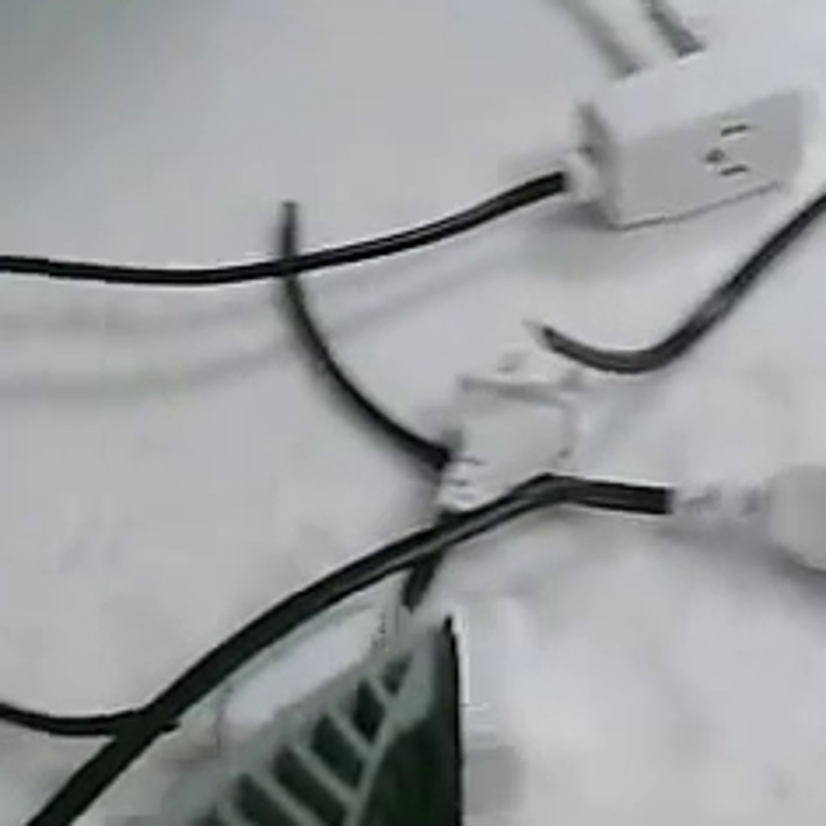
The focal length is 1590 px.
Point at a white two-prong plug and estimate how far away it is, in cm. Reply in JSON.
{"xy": [813, 516], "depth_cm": 25.6}
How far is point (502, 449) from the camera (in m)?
0.262
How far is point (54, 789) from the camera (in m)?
0.239
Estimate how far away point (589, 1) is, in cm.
34.8
